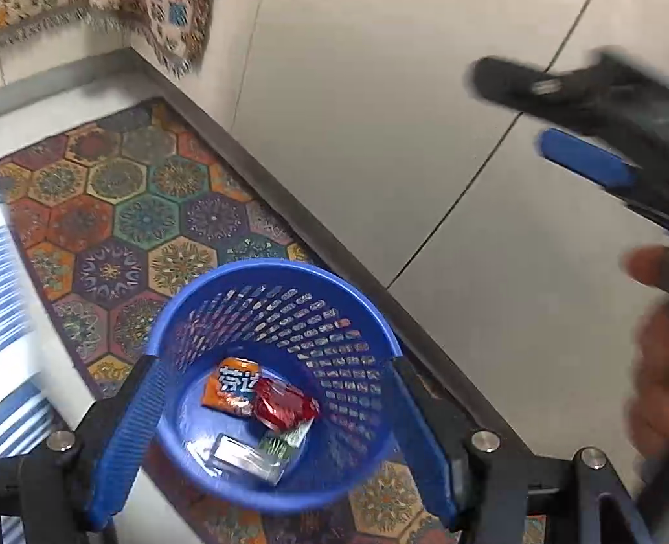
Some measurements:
| more distant: the spot at pixel (160,118) or the spot at pixel (94,396) | the spot at pixel (160,118) |
| the spot at pixel (94,396)–the spot at pixel (332,81) distance | 58.8 cm |
| 3D distance between the spot at pixel (567,420) and the spot at pixel (572,113) | 59.4 cm |
| 3D distance between the spot at pixel (365,238) and the spot at pixel (388,255) | 4.8 cm |
| nearer of the spot at pixel (572,113) and the spot at pixel (567,420) | the spot at pixel (572,113) |
| the spot at pixel (332,81) camera distance | 52.6 cm |
| the spot at pixel (388,255) range from camera | 63.5 cm |
| depth at the spot at pixel (365,238) | 64.7 cm |
